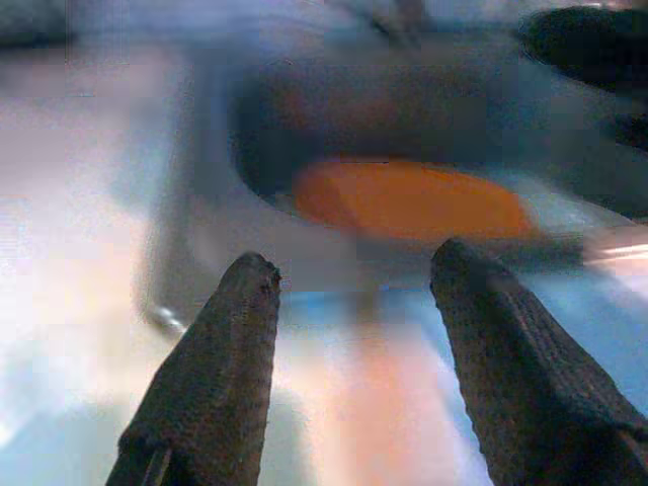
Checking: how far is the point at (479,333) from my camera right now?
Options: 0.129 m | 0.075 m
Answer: 0.075 m
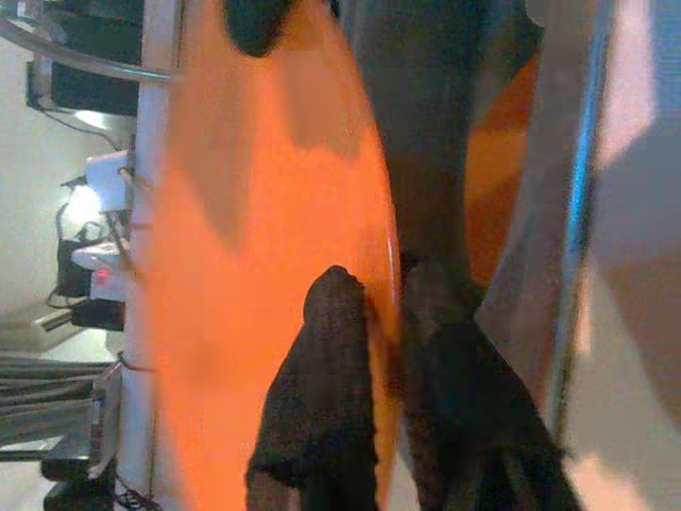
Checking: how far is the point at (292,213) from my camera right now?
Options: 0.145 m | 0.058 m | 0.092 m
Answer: 0.145 m
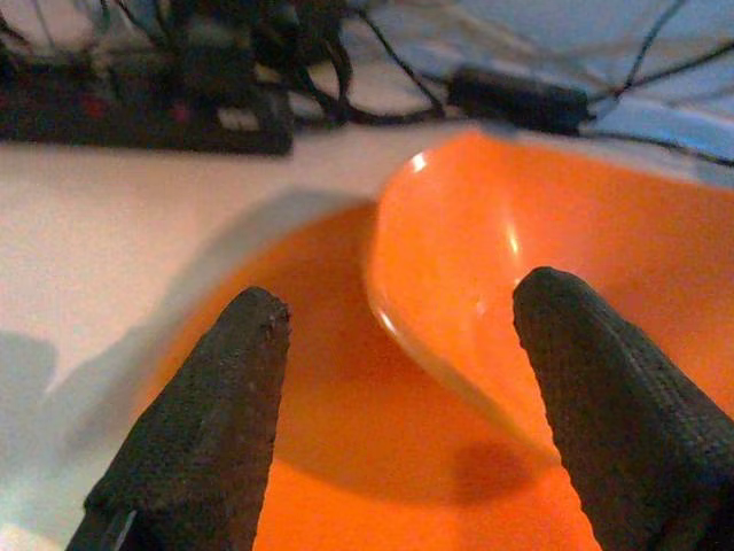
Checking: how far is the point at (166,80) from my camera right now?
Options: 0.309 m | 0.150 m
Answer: 0.309 m
